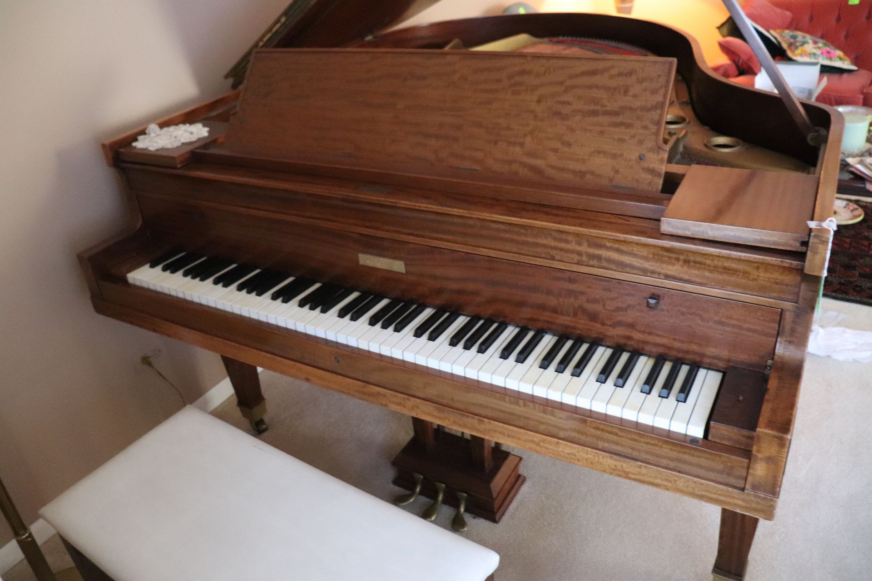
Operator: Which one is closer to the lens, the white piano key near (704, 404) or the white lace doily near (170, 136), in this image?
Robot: white piano key
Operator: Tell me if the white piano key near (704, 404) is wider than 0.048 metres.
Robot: No.
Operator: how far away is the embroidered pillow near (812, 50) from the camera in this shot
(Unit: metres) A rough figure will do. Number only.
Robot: 4.0
